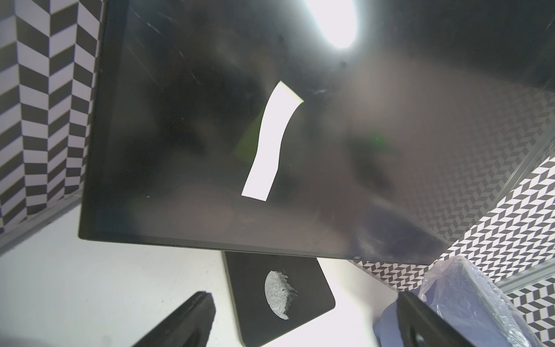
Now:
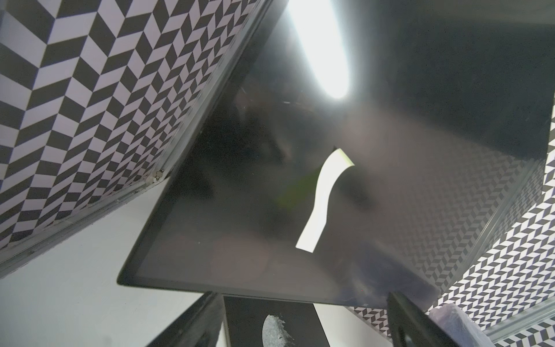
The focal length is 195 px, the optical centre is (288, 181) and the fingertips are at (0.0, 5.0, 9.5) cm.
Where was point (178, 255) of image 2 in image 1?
[133, 210]
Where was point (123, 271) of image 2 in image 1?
[81, 227]
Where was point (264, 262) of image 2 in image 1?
[230, 216]
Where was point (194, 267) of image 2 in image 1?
[155, 222]
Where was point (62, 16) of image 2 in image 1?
out of view
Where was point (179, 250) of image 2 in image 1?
[132, 205]
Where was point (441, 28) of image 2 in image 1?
out of view
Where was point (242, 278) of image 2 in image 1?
[212, 232]
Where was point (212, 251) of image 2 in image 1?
[168, 206]
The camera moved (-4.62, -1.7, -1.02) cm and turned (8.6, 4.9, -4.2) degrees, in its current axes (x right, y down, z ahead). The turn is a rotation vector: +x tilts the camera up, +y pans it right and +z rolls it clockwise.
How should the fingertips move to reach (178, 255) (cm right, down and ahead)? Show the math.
In image 1: (133, 210)
Lens distortion: small
Corrected for the turn = (133, 210) rotated by (-8.6, -4.9, 4.2) degrees = (95, 231)
Disparity in x = 95 - 178 = -83 px
Pixels from centre = 95 - 288 = -193 px
Depth = (focal length · move right - pixels from centre · move ahead) / disparity = (195 · (-4.62) - (-193) · (-1.02)) / (-83) = (-900.9 - 196.86) / (-83) = -1097.76 / (-83) = 13.2 cm
Right of the camera ≈ -7.5 cm
Down from the camera ≈ 4.8 cm
Offset = (right, down, depth) - fingertips = (-7.5, 4.8, 13.2) - (0.0, 5.0, 9.5) = (-7.5, -0.2, 3.7) cm
Is that point where the fingertips would close? no
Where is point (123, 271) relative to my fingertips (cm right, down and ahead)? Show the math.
In image 1: (81, 227)
Lens distortion: small
Corrected for the turn = (81, 227) rotated by (-8.6, -4.9, 4.2) degrees = (26, 247)
Disparity in x = 26 - 123 = -97 px
Pixels from centre = 26 - 288 = -262 px
Depth = (focal length · move right - pixels from centre · move ahead) / disparity = (195 · (-4.62) - (-262) · (-1.02)) / (-97) = (-900.9 - 267.24) / (-97) = -1168.14 / (-97) = 12.0 cm
Right of the camera ≈ -10.2 cm
Down from the camera ≈ 5.3 cm
Offset = (right, down, depth) - fingertips = (-10.2, 5.3, 12.0) - (0.0, 5.0, 9.5) = (-10.2, 0.3, 2.5) cm
Is that point where the fingertips would close? no
